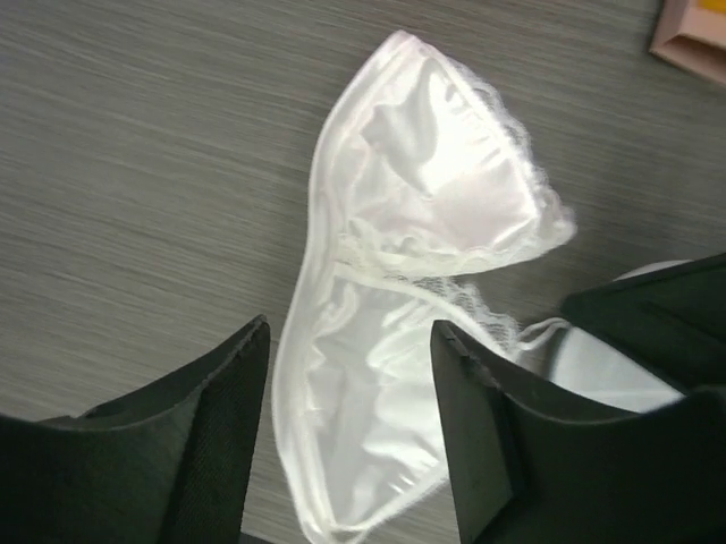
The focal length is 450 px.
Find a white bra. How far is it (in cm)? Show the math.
Location: (429, 193)
Edge pixels: (296, 507), (490, 89)
Size in the image = √((490 - 296)² + (507 - 89)²) = 461 px
Physical size ≈ 26.7 cm
Depth = focal length · physical size / size in the image = 450 · 26.7 / 461 = 26.1 cm
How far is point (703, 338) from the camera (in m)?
0.173
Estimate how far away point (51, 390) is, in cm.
28.6
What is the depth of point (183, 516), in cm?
7.1
